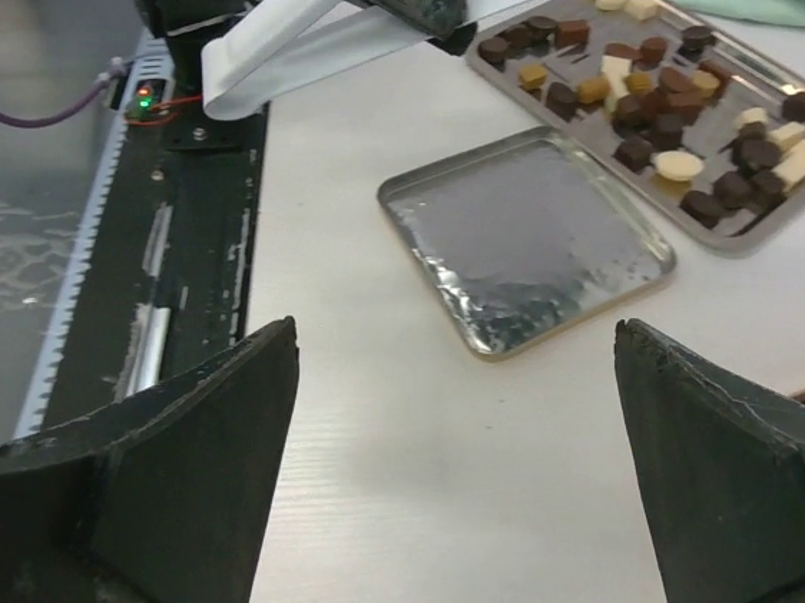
Operator: Would the tray at 533,245 sit on the left once the photo is rotated through 180 degrees?
Robot: Yes.
Operator: Suppose the tray at 533,245 and a cup placed at the exact middle of the image trade positions. Which way does the cup travel, left or right?
Robot: Right.
